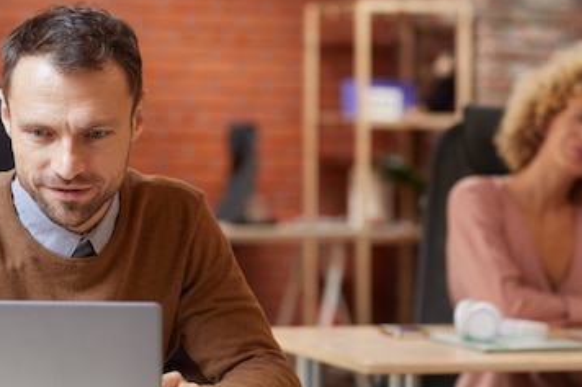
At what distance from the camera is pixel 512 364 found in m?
2.84

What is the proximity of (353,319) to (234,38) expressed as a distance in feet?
4.69

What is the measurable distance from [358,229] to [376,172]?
75 centimetres

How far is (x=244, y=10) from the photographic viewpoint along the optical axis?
7505 millimetres

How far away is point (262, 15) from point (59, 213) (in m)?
5.73

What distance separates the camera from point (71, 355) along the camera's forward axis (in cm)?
149

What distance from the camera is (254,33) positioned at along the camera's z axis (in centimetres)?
754

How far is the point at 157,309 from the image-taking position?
4.88 feet

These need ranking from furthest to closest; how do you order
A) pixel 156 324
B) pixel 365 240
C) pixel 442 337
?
pixel 365 240 → pixel 442 337 → pixel 156 324

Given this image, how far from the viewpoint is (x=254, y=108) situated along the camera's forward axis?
24.8 feet

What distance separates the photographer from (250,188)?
704 cm

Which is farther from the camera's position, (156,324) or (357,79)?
(357,79)

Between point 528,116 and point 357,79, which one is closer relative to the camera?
point 528,116

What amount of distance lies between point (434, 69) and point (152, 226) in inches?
216

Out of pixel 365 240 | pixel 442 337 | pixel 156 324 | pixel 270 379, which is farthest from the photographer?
pixel 365 240

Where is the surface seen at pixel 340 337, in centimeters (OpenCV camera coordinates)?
(10, 28, 314)

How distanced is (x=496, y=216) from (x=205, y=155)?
4.19m

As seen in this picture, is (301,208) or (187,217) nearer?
(187,217)

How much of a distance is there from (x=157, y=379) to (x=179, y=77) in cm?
599

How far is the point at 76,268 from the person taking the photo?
1.95 m

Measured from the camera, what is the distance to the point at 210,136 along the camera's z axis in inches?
294

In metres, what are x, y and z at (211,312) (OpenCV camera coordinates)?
(-0.10, 0.15, 2.06)

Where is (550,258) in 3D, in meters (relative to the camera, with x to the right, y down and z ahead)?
(0.55, 0.14, 3.43)
